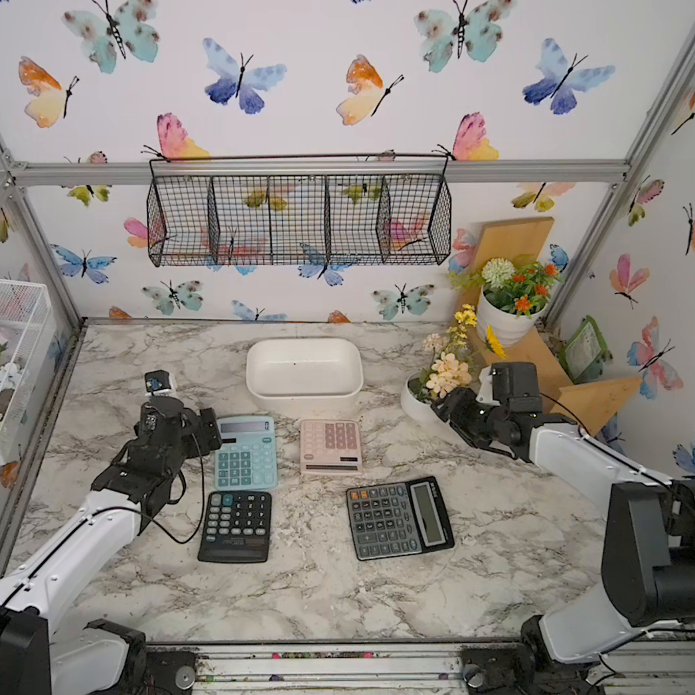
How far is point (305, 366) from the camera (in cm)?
114.5
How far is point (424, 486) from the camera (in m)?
0.925
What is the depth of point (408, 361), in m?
1.162
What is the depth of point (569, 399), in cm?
84.5
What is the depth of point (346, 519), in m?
0.912
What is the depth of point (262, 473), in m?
0.958
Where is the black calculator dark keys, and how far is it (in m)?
(234, 526), 0.882 m
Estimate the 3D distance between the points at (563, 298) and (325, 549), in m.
0.823
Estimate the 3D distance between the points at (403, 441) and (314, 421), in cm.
18.6
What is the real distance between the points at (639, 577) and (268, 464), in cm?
62.6
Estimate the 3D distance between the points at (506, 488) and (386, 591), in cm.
31.4
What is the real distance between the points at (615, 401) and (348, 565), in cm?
54.6
